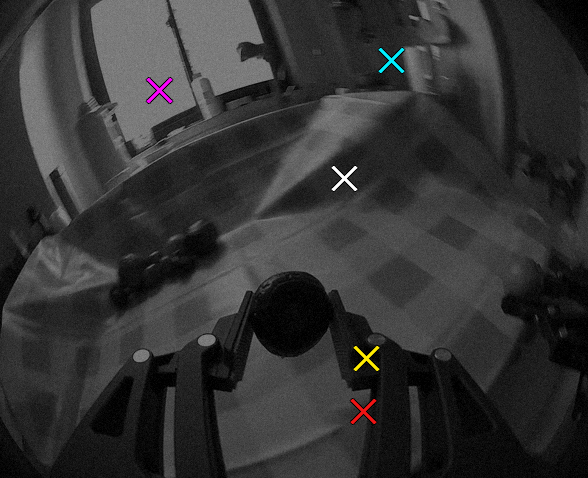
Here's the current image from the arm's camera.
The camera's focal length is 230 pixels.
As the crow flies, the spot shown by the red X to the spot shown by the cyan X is 147.3 centimetres.
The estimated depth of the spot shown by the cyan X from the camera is 88.4 centimetres.
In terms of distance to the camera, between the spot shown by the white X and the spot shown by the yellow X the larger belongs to the spot shown by the white X.
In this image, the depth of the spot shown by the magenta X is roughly 83.1 centimetres.
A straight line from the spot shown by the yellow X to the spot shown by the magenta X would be 134.0 centimetres long.
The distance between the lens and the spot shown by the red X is 13.1 centimetres.
